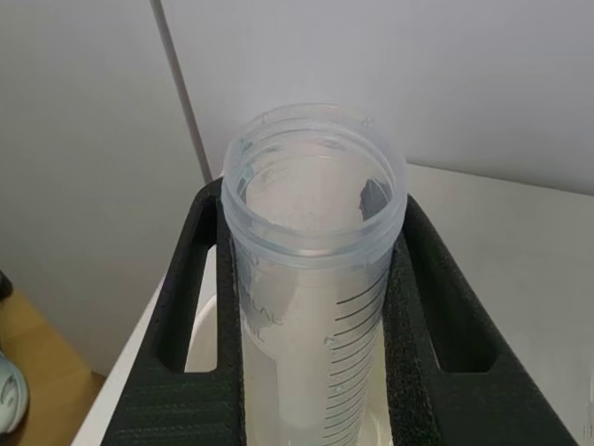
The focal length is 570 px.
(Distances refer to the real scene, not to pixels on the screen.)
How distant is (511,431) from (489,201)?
0.866 ft

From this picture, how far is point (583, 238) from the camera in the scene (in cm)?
29.5

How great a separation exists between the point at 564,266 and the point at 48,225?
0.538 m

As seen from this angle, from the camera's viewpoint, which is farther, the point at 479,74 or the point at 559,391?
the point at 479,74

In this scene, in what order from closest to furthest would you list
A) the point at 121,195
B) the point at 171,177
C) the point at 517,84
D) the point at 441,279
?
1. the point at 441,279
2. the point at 517,84
3. the point at 171,177
4. the point at 121,195

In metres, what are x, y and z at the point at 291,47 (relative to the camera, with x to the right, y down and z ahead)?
(-0.003, -0.093, 0.303)

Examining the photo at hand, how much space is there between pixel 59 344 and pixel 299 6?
1047 millimetres

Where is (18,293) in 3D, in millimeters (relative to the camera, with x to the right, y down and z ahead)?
(-617, 157, 1219)

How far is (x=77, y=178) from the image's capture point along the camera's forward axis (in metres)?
0.521

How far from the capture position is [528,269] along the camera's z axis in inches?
11.42

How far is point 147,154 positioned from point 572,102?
0.299m

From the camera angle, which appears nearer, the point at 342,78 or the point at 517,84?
the point at 517,84

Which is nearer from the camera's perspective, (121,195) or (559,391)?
(559,391)

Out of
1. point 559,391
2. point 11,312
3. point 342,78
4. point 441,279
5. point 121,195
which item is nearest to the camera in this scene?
point 441,279

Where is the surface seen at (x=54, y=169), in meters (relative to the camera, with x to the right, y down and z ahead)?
(-0.230, -0.050, 0.523)

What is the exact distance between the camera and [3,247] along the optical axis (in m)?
0.745

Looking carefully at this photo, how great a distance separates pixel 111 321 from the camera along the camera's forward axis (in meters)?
0.828

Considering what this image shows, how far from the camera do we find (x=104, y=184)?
0.512 metres

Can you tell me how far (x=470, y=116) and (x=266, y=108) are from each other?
116 mm

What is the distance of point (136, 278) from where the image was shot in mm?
668

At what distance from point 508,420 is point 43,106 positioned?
45.5cm

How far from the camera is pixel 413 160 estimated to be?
0.339 m

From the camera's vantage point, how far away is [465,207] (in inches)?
12.60
